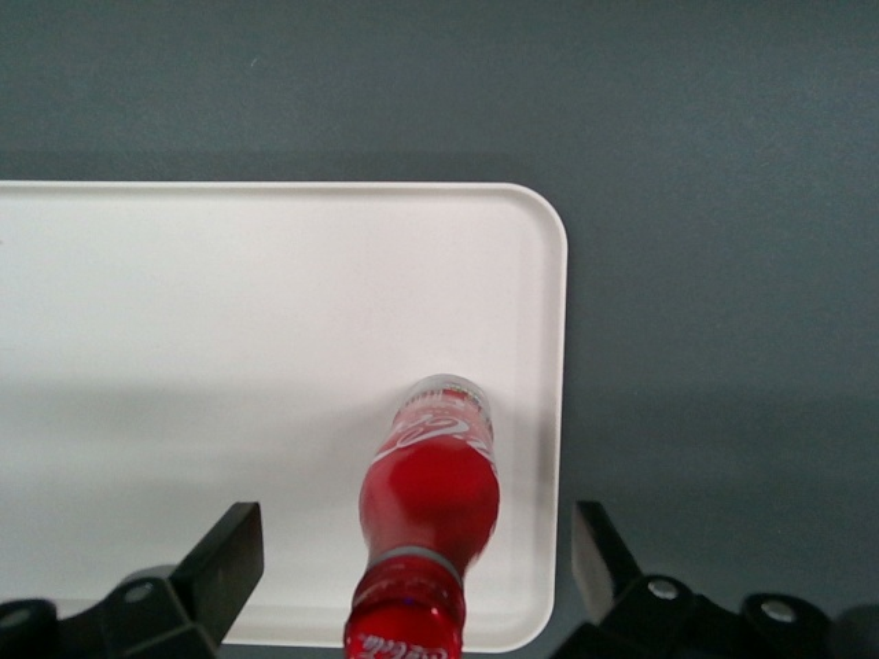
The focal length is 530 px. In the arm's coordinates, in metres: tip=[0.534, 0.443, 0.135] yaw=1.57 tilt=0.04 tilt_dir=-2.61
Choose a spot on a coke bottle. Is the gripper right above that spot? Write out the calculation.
Coke bottle: pixel (429, 530)
Where the gripper would land: (418, 483)
Error right in the picture ≈ 0.004 m
Error up in the picture ≈ -0.009 m
Picture right, in the arm's axes = (cos(yaw), sin(yaw)) = (cos(1.57), sin(1.57)) = (0.001, 1.000)
Picture up, in the arm's axes = (-sin(yaw), cos(yaw)) = (-1.000, 0.001)
Move = error right × picture right + error up × picture up = 0.004 × (0.001, 1.000) + (-0.009) × (-1.000, 0.001) = (0.009, 0.004) m
Goal = tip + move = (0.534, 0.443) + (0.009, 0.004) = (0.543, 0.447) m
Distance to move = √(0.009² + 0.004²) = 0.010 m
Lined up (within 0.02 m)? 0.010 < 0.02, so yes
